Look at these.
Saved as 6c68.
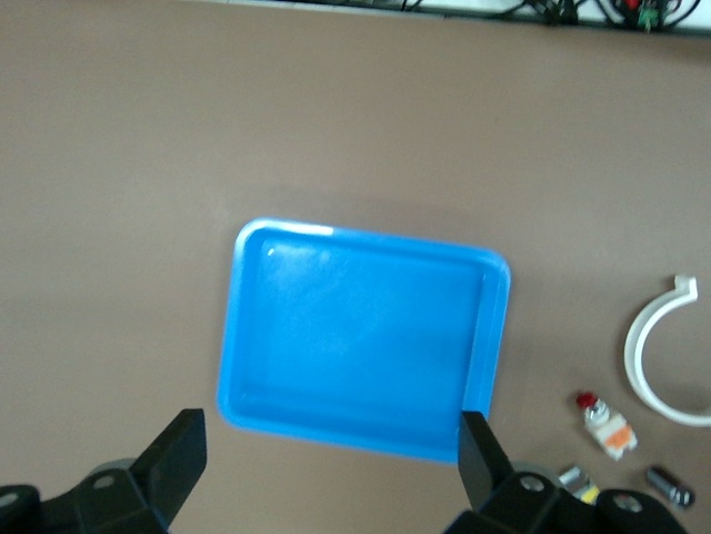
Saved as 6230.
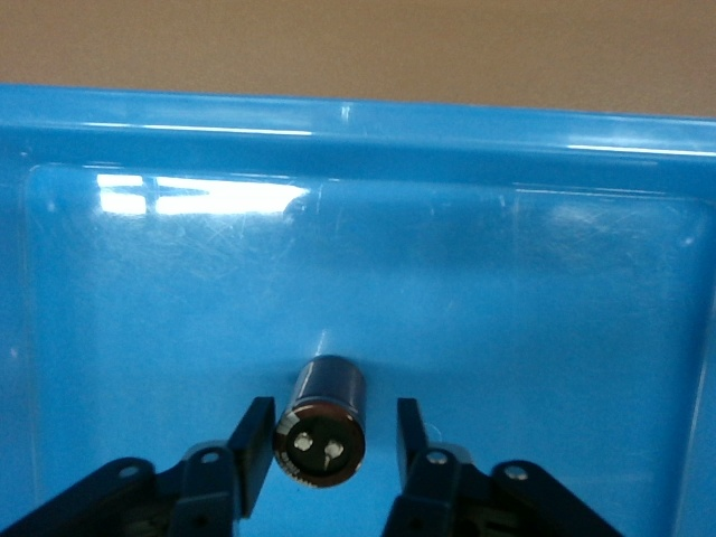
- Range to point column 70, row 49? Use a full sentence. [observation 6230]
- The camera is separated from point column 70, row 49 by 6.7 inches.
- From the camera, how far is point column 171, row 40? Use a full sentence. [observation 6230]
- The camera's distance to point column 171, row 40 comes out to 6.6 inches.
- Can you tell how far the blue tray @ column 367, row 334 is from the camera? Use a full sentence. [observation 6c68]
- The camera is separated from the blue tray @ column 367, row 334 by 21.7 inches.
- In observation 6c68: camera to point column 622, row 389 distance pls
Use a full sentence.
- The depth at point column 622, row 389 is 21.4 inches.
